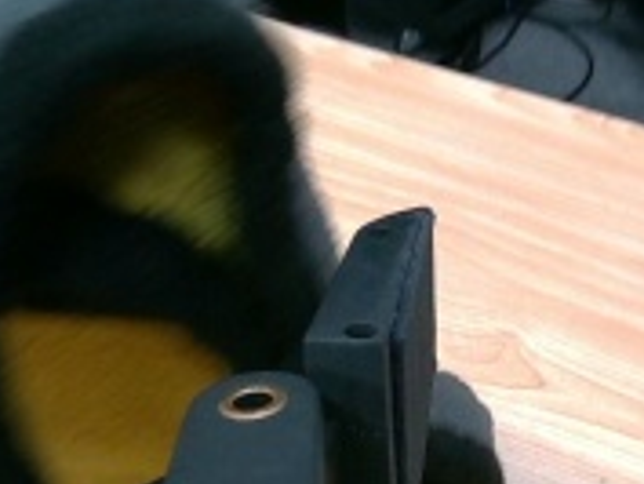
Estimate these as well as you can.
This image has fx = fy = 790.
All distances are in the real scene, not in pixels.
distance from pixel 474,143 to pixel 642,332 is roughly 13.9 centimetres
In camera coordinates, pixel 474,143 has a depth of 38.3 centimetres.
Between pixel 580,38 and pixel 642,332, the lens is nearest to pixel 642,332.
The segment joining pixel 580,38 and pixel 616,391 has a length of 158.2 centimetres.
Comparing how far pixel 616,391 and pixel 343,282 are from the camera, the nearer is pixel 343,282.
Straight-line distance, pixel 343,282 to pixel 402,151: 30.3 centimetres.
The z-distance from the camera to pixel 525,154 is 37.2 centimetres.
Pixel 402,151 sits 38.5 centimetres from the camera.
